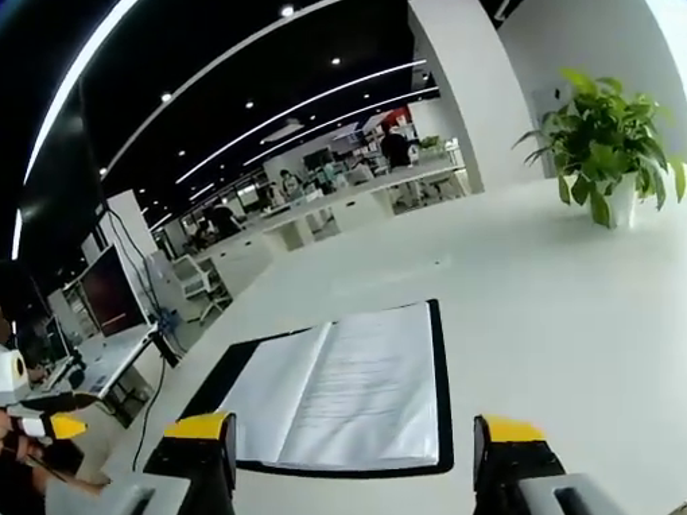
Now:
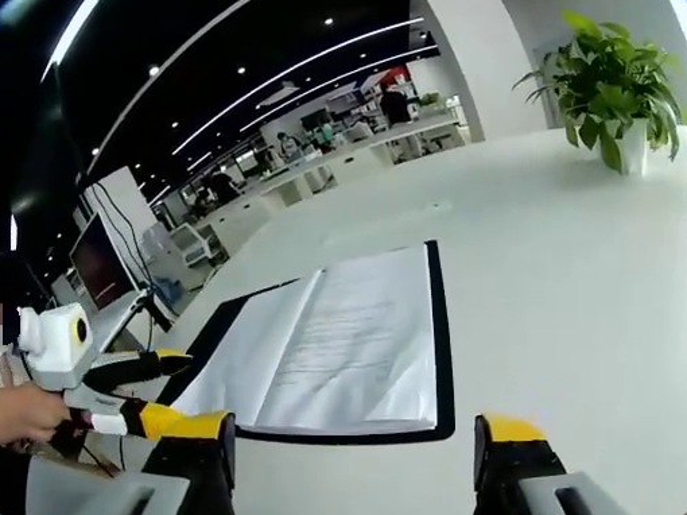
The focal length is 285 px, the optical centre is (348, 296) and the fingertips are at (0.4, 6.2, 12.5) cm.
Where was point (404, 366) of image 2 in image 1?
[412, 413]
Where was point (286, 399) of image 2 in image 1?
[307, 440]
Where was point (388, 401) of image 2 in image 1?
[399, 442]
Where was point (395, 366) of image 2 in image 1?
[404, 413]
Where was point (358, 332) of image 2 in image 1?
[370, 383]
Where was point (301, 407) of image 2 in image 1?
[322, 448]
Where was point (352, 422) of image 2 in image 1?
[369, 460]
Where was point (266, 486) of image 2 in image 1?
[291, 513]
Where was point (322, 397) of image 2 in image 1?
[341, 439]
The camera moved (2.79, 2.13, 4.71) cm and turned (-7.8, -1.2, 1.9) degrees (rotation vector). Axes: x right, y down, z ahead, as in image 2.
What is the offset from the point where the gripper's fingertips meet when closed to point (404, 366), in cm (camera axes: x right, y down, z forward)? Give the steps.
Same point in image 1: (412, 413)
Lens distortion: too large to triangulate
Estimated depth ≈ 24.9 cm
Right of the camera ≈ 5.1 cm
Down from the camera ≈ 6.3 cm
Offset = (right, down, depth) - fingertips = (5.1, 6.3, 24.9) - (0.4, 6.2, 12.5) = (4.7, 0.1, 12.4) cm
Would the fingertips close on that exact spot? no
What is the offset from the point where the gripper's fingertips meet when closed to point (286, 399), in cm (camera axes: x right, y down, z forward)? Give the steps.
Same point in image 1: (307, 440)
Lens distortion: noticeable, but triangulation still works here
Corrected for the turn = (307, 440) rotated by (7.8, 1.2, -1.9) degrees = (319, 395)
Parallax in x = 319 - 286 = 33 px
Pixels from centre = 319 - 348 = -29 px
Depth = (focal length * move right - pixels from centre * move ahead) / parallax = (285 * 2.79 - (-29) * 4.71) / 33 = (795.15 - (-136.59)) / 33 = 931.74 / 33 = 28.2 cm
Right of the camera ≈ -6.6 cm
Down from the camera ≈ 11.0 cm
Offset = (right, down, depth) - fingertips = (-6.6, 11.0, 28.2) - (0.4, 6.2, 12.5) = (-7.0, 4.8, 15.7) cm
Would the fingertips close on that exact spot? no
